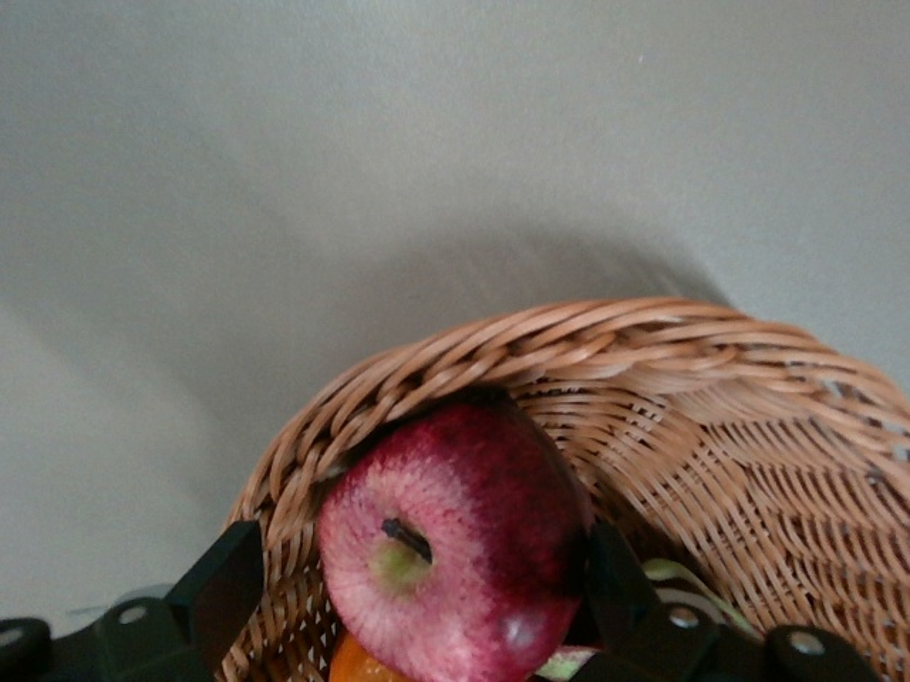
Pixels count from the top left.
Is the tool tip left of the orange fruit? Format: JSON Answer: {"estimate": false}
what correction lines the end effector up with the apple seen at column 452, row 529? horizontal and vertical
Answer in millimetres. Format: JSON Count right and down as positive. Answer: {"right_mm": 9, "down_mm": -22}
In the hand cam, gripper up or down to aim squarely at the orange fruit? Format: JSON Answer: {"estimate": "down"}
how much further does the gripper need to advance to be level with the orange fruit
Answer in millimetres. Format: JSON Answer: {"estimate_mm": 7}
